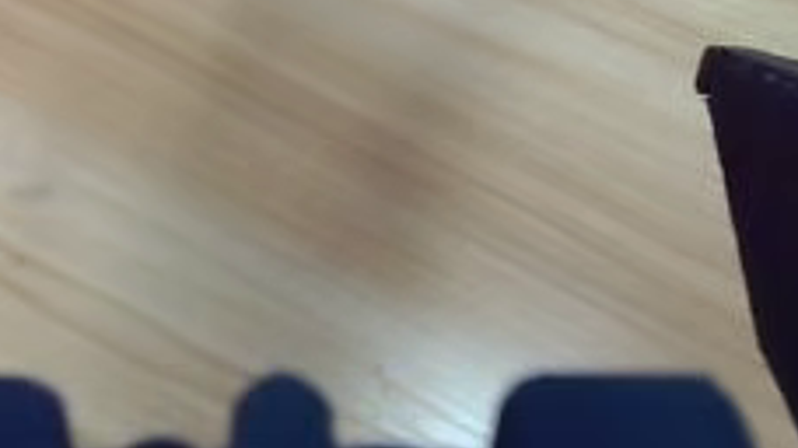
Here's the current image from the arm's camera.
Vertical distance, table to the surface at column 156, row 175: 0.0 cm
